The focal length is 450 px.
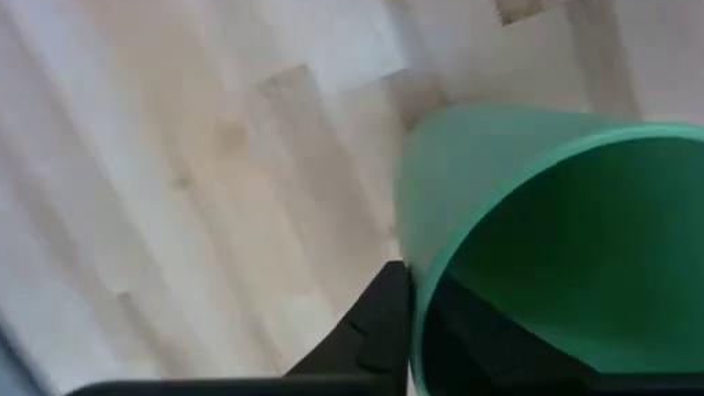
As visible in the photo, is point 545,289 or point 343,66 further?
point 343,66

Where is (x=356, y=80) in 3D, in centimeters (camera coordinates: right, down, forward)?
(0.3, -5.5, 21.2)

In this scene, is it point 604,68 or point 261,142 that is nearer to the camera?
point 604,68

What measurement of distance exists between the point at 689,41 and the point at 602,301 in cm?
12.0

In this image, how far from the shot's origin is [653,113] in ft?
0.61

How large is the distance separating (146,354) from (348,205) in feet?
0.58

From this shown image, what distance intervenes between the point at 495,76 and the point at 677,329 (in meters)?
0.12

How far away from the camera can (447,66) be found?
20.1 cm

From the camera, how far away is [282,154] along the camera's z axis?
23.2cm

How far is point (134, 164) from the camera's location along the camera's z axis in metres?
0.25

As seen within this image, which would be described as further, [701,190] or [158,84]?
[158,84]

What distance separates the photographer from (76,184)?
0.870 feet

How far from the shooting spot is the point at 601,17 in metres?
0.18

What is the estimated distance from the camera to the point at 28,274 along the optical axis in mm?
296

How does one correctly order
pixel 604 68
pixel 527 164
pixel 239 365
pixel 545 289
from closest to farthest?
pixel 527 164 → pixel 545 289 → pixel 604 68 → pixel 239 365

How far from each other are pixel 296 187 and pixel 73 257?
0.16 m

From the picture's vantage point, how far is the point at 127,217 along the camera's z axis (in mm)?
265

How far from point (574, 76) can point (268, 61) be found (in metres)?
0.14

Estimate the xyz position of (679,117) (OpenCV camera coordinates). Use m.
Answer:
(0.143, -0.035, 0.185)

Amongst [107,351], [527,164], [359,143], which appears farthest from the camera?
[107,351]

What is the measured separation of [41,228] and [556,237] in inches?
11.45

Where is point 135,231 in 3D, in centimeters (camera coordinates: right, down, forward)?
(-12.6, 2.0, 26.7)

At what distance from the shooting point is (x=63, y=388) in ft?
1.07
